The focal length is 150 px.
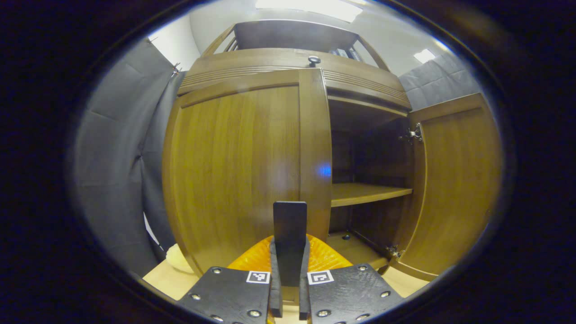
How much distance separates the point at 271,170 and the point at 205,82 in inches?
9.72

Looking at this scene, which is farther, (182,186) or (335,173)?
(335,173)

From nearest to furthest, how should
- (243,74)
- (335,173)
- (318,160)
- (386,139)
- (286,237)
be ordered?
(286,237) → (318,160) → (243,74) → (386,139) → (335,173)

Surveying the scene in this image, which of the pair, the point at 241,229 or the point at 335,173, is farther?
the point at 335,173

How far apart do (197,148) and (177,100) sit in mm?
145

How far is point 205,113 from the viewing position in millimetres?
194

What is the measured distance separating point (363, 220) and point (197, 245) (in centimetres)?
58.9

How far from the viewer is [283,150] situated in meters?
0.18

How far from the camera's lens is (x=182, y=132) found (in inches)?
7.84

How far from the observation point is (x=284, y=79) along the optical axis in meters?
0.18

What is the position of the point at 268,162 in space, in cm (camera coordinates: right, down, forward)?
(-2.3, -0.3, 18.0)

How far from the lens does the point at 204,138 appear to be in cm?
19.2

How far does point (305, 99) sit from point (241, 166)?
13.5 centimetres

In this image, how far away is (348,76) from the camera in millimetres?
248

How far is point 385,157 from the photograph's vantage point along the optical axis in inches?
15.99

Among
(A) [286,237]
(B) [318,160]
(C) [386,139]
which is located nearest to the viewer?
(A) [286,237]

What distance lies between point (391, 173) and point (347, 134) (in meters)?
0.31

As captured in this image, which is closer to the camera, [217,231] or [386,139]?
[217,231]

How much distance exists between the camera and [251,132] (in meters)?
0.18

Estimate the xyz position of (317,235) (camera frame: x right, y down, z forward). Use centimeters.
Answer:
(3.8, 10.0, 15.7)

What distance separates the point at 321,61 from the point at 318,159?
0.28 m

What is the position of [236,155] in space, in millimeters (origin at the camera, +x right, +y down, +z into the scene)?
(-69, -14, 185)

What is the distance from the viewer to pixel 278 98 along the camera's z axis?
0.18m
